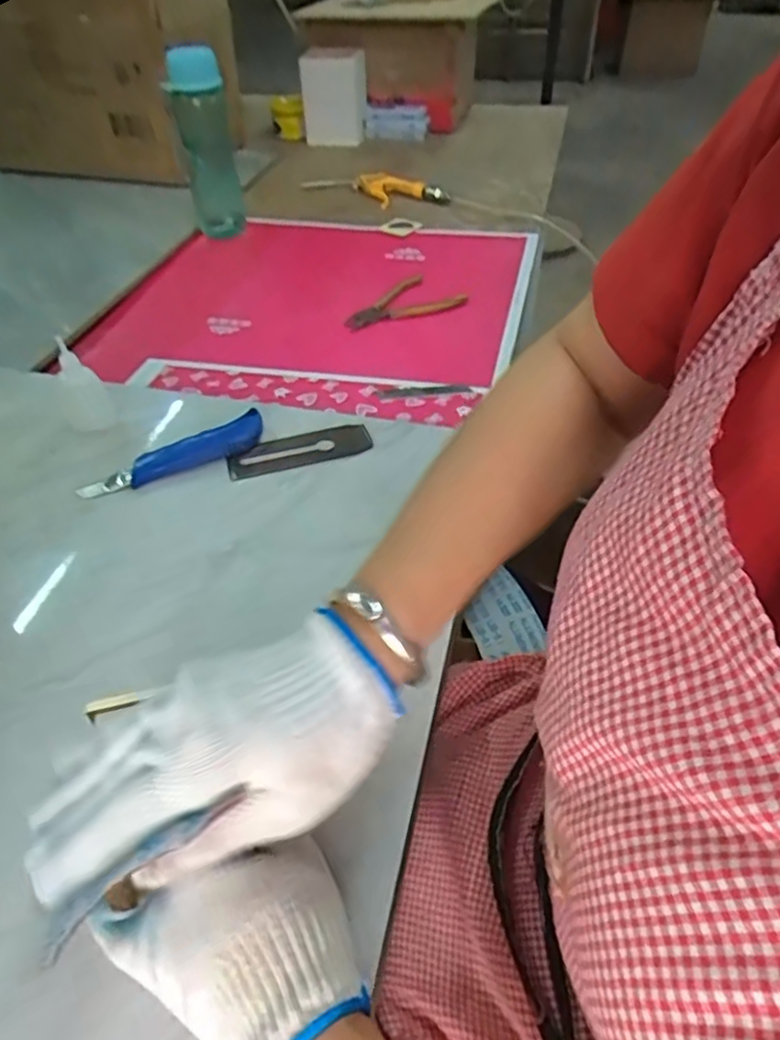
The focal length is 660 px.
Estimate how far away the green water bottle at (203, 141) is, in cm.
94.8
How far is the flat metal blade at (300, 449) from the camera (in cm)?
61.0
